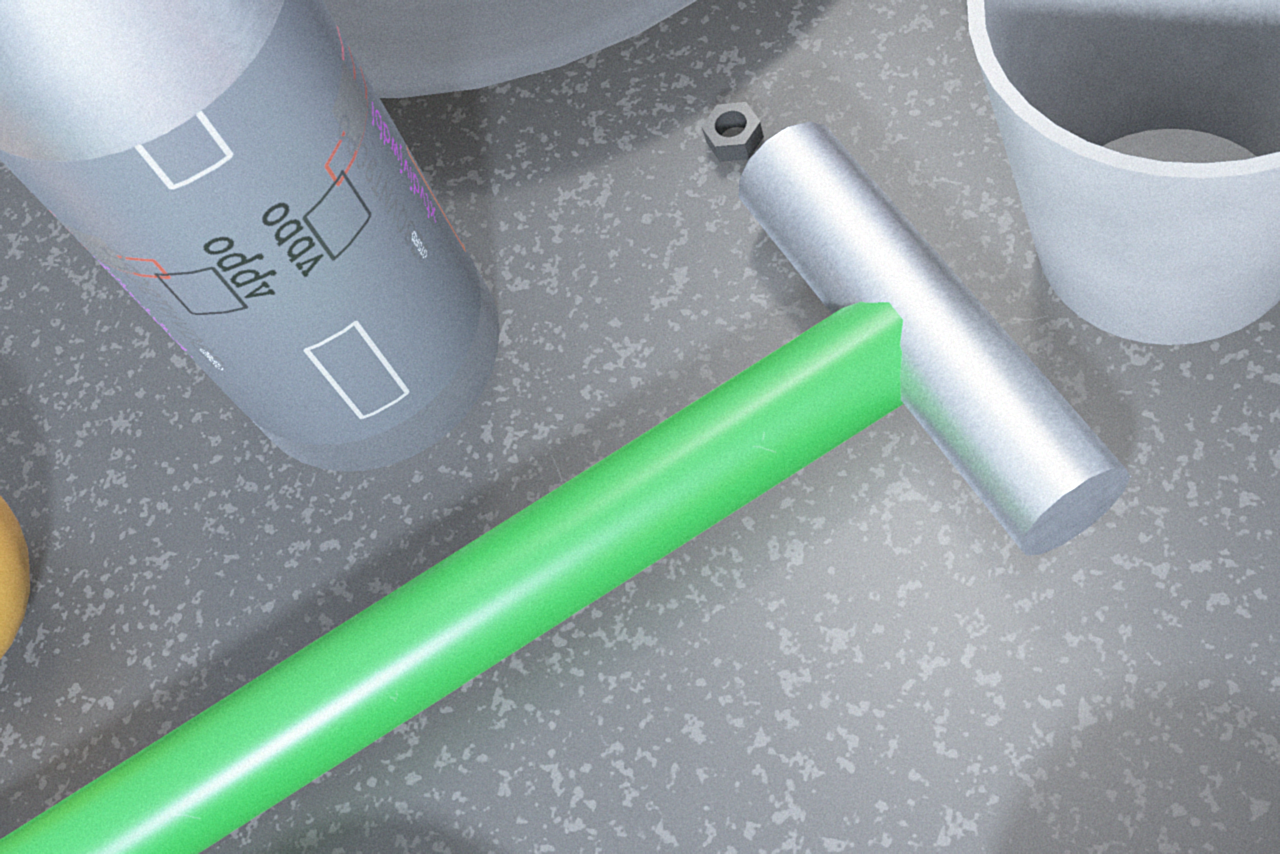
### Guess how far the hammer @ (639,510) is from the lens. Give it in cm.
~33.2cm.

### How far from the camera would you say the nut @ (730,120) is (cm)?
~39.8cm.

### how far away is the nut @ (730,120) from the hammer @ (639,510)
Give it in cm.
~11.8cm.

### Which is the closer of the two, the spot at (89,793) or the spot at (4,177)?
The spot at (89,793).

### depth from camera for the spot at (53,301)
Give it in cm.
~42.5cm.

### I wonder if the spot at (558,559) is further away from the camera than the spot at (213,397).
No.

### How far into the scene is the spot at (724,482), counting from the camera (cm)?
~33.4cm.

